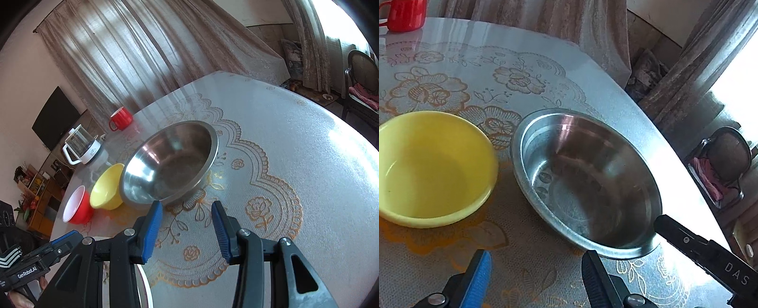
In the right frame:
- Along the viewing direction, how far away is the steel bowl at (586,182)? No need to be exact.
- 27 cm
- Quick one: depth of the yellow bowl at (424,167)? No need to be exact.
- 18 cm
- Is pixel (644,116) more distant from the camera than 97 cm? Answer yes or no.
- no
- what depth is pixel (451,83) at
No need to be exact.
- 30 cm
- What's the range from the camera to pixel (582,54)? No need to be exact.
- 68 cm
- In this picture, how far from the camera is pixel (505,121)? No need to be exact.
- 29 cm
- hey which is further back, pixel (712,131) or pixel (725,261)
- pixel (712,131)
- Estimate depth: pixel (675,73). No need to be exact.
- 207 cm
